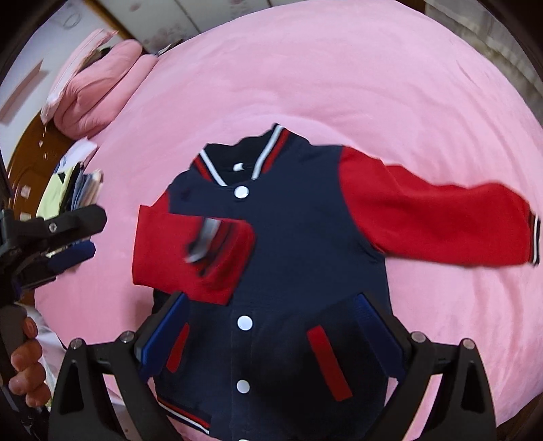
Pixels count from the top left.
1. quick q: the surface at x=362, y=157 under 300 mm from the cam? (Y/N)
Y
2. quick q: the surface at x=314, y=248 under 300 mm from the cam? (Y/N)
Y
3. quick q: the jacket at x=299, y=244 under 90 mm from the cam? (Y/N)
N
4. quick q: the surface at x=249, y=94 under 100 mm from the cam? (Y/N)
N
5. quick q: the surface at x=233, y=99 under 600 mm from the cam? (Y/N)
Y
